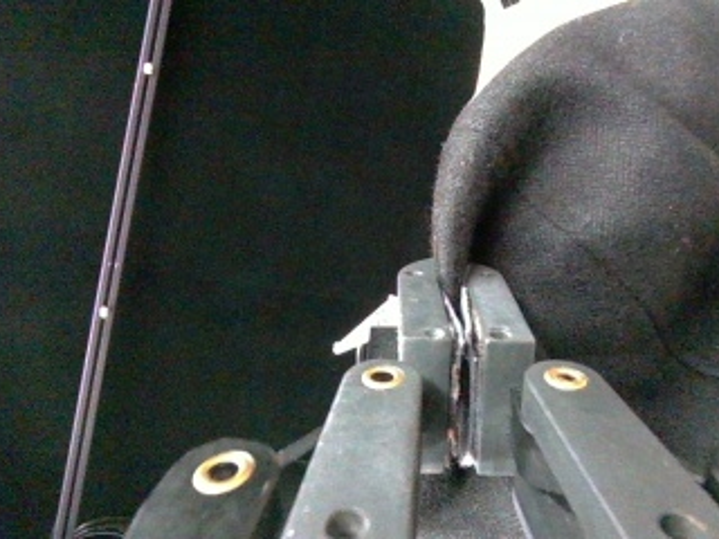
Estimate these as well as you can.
1. What's the z-distance of point <115, 120> from the camera, in m?
1.071m
2. I'd like the distance from the camera to point <326, 162>. Report lengths in m.
1.263m
3. Camera-to-point <75, 266> range, in m?
1.113m
